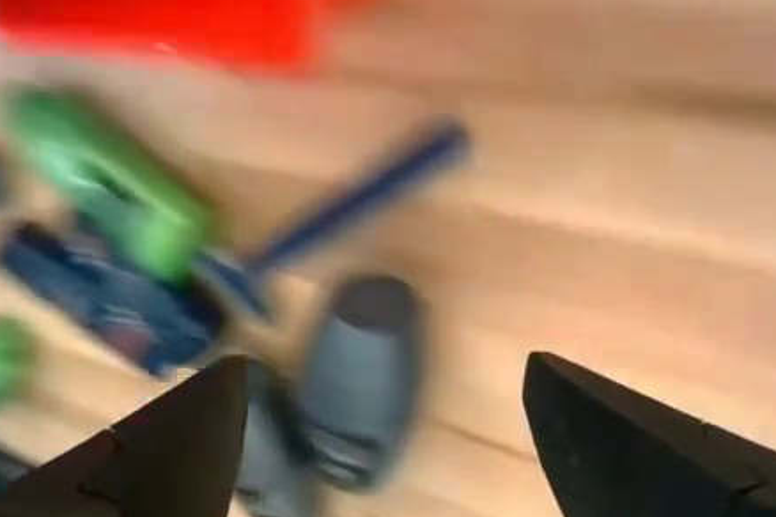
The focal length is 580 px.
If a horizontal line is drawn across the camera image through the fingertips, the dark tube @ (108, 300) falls above it.
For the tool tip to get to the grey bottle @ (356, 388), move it 0.6 centimeters left, 4.5 centimeters down and 7.6 centimeters forward.
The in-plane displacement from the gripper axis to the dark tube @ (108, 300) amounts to 11.6 centimeters left and 4.0 centimeters down.
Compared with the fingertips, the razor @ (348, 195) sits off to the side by 1.0 centimeters left.
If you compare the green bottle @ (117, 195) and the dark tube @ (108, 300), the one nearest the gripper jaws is the green bottle.
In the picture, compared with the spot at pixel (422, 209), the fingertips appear lower.
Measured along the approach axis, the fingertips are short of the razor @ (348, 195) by 8.9 centimeters.
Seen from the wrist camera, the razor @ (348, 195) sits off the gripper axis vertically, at 1.8 centimeters up.
